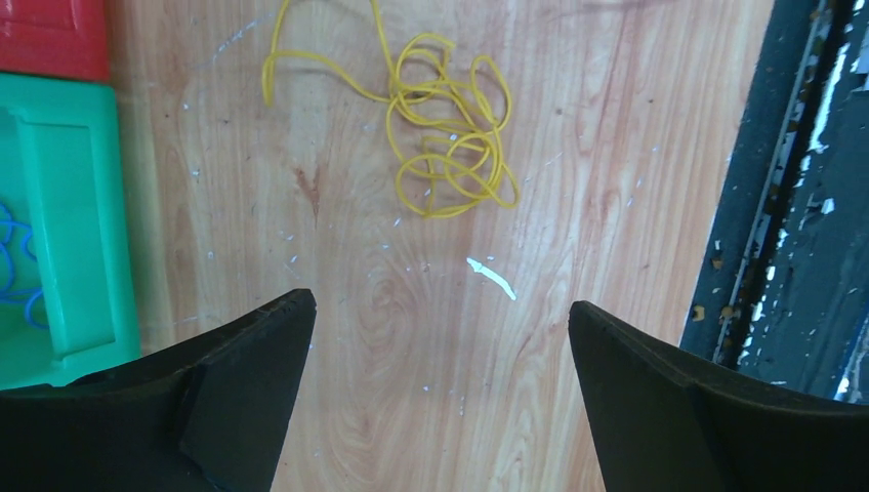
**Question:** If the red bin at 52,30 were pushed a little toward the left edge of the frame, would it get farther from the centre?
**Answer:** yes

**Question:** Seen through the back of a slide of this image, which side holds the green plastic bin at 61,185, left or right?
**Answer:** right

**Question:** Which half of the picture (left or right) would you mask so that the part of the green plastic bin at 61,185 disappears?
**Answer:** left

